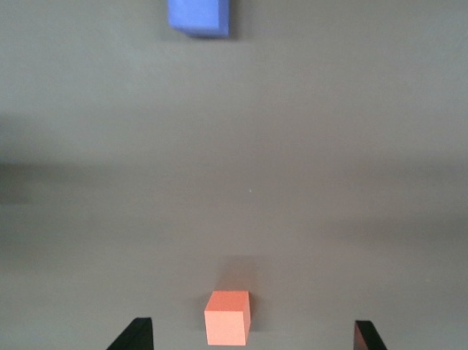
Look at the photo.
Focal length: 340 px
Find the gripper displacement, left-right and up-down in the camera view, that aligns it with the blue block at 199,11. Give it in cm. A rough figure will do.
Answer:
left: 8 cm / up: 25 cm
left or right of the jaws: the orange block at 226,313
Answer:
left
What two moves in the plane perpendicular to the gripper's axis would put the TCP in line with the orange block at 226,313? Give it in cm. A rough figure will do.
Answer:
left: 7 cm / down: 15 cm
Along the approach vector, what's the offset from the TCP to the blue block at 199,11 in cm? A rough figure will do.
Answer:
around 26 cm
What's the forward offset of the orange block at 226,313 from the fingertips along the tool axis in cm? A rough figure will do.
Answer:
around 35 cm
